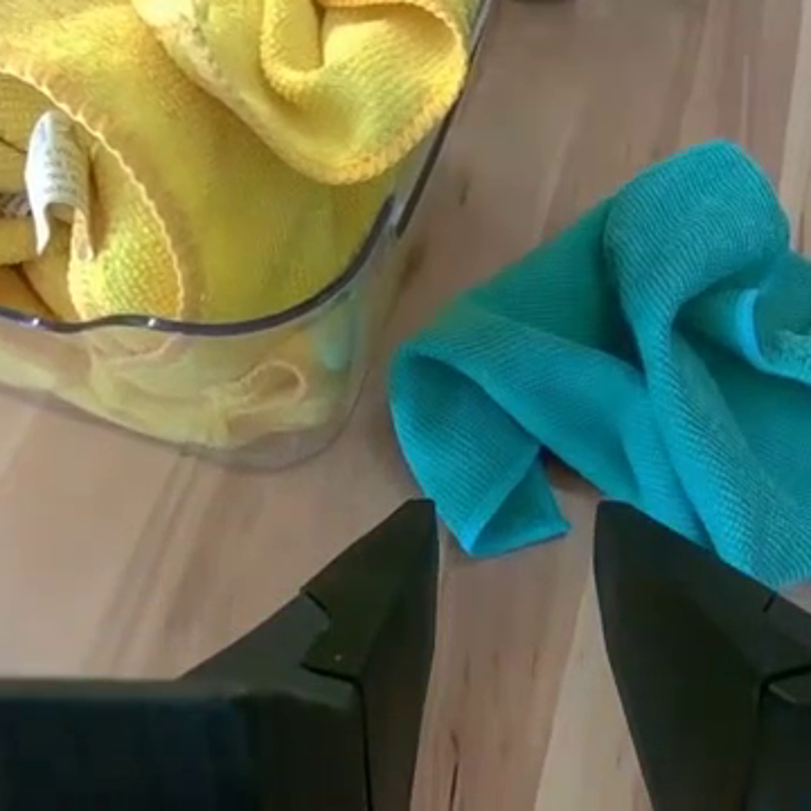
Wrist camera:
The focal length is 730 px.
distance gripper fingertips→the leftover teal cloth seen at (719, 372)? 135 millimeters
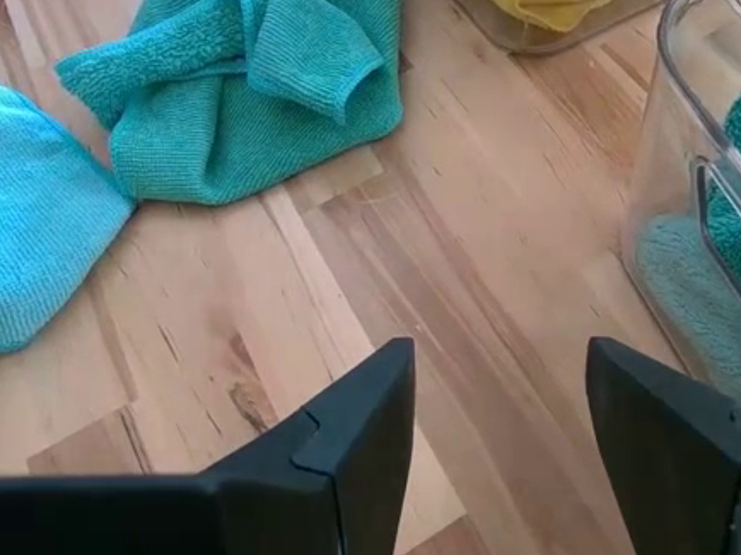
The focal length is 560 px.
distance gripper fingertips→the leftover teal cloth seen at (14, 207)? 246 millimeters
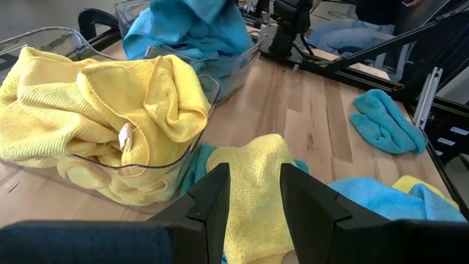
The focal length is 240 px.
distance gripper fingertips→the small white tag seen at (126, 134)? 141 millimeters
